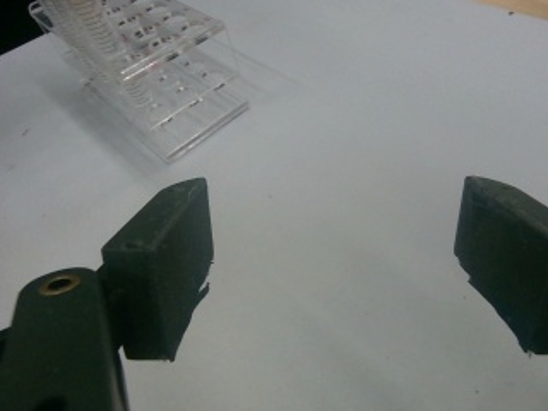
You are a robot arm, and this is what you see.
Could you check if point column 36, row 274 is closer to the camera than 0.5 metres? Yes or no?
yes

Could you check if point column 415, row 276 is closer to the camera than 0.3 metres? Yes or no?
yes

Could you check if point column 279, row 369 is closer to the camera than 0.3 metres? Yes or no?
yes

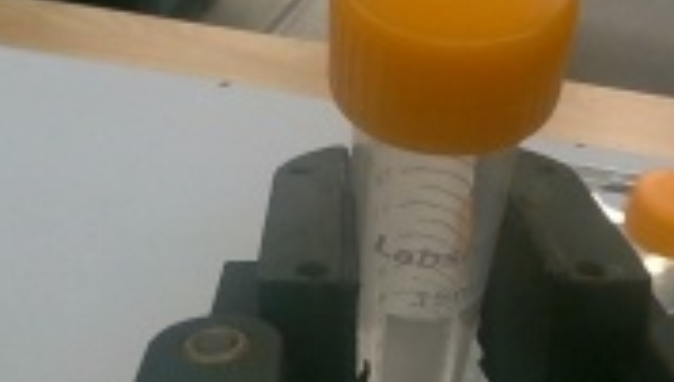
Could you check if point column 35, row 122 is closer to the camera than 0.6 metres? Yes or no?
yes

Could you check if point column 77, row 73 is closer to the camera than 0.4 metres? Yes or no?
no

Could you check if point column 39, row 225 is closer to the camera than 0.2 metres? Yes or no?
no

